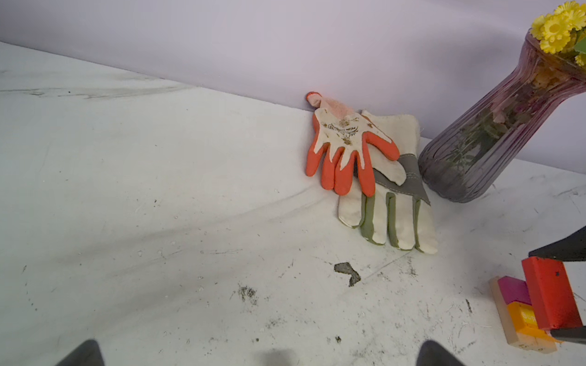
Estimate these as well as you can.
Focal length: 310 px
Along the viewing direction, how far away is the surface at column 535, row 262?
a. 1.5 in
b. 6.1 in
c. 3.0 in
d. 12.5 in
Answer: d
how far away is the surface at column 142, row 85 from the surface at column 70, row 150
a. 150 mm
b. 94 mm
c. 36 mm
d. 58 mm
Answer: a
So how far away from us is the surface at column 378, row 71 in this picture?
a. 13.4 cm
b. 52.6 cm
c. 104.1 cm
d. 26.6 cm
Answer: b
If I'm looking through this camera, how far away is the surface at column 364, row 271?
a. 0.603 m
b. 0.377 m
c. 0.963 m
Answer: b
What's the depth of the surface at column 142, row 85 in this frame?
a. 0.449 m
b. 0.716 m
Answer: a
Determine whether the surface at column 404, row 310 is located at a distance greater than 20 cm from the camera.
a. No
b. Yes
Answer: b
